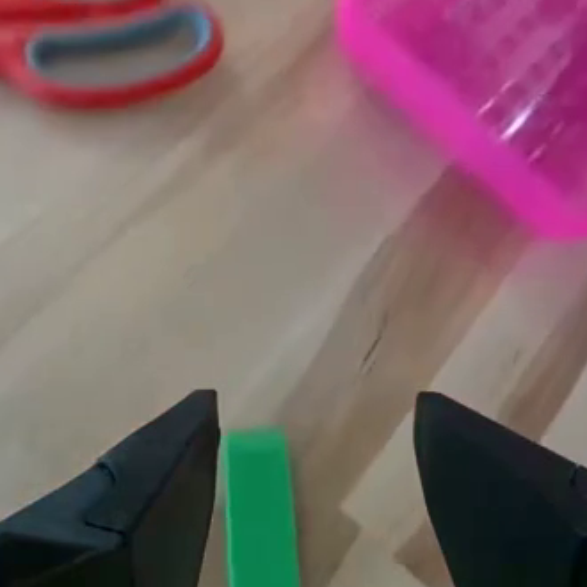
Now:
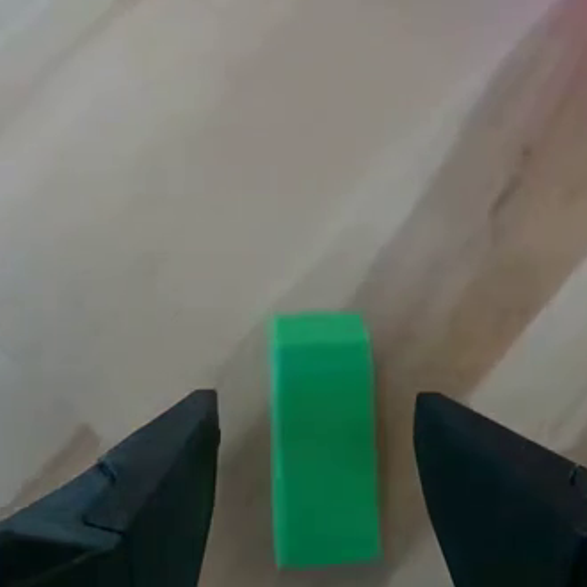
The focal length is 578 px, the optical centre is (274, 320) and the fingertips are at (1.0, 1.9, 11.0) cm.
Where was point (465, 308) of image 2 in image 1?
[349, 424]
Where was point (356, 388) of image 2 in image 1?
[279, 480]
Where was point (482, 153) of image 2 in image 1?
[357, 320]
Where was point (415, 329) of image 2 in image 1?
[317, 440]
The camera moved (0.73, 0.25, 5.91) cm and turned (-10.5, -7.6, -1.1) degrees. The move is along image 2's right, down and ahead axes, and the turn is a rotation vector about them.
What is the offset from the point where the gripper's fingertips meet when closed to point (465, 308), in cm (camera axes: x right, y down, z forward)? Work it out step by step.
Match in image 1: (349, 424)
Lens distortion: small
With the camera's turn undone = (349, 424) rotated by (10.5, 7.6, 1.1) degrees = (426, 320)
Parallax in x = 426 − 465 = -39 px
Pixels from centre = 426 − 274 = 152 px
Depth = (focal length × move right − pixels from centre × move ahead) ÷ parallax = (578 × 0.73 − 152 × 5.91) ÷ (-39) = (421.94 − 898.32) ÷ (-39) = -476.38 ÷ (-39) = 12.2 cm
Right of the camera = (x − centre x) × depth ÷ focal length = (465 − 274) × 12.2 ÷ 578 = 4.0 cm
Down from the camera = (y − centre y) × depth ÷ focal length = (308 − 320) × 12.2 ÷ 578 = -0.3 cm
From the fingertips = (right, down, depth) − fingertips = (4.0, -0.3, 12.2) − (1.0, 1.9, 11.0) = (3.0, -2.2, 1.2) cm
Between the fingers? no
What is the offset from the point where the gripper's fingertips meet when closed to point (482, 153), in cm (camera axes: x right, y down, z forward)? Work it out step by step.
Match in image 1: (357, 320)
Lens distortion: small
With the camera's turn undone = (357, 320) rotated by (10.5, 7.6, 1.1) degrees = (441, 214)
Parallax in y = 214 − 153 = 61 px
Pixels from centre = 214 − 320 = -106 px
Depth = (focal length × move down − pixels from centre × move ahead) ÷ parallax = (578 × 0.25 − (-106) × 5.91) ÷ 61 = (144.5 − (-626.46)) ÷ 61 = 770.96 ÷ 61 = 12.6 cm
Right of the camera = (x − centre x) × depth ÷ focal length = (482 − 274) × 12.6 ÷ 578 = 4.5 cm
Down from the camera = (y − centre y) × depth ÷ focal length = (153 − 320) × 12.6 ÷ 578 = -3.6 cm
From the fingertips = (right, down, depth) − fingertips = (4.5, -3.6, 12.6) − (1.0, 1.9, 11.0) = (3.5, -5.5, 1.6) cm
Between the fingers? no
